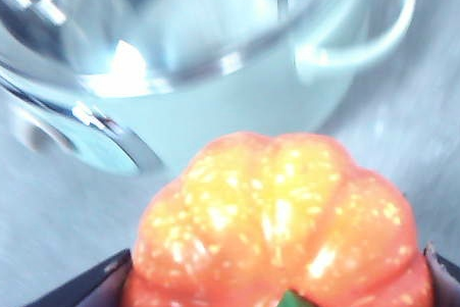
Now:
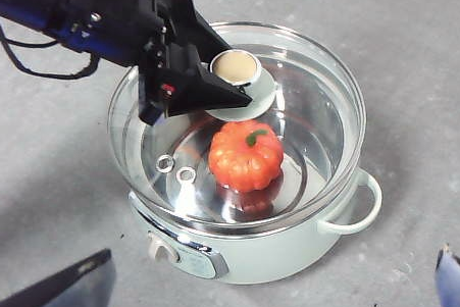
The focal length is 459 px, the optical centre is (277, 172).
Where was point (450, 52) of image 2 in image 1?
out of view
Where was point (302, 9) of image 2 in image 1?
out of view
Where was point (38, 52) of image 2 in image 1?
out of view
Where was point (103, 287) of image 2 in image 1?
on the gripper
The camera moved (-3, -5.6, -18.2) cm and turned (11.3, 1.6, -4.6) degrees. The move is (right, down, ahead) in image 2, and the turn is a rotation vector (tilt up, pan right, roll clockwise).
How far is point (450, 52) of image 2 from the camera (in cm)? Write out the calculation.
Match in image 1: out of view, so can't triangulate
Depth by eye ≈ 68.5 cm
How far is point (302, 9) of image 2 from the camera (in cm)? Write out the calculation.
Match in image 1: out of view, so can't triangulate
Depth by eye ≈ 74.7 cm
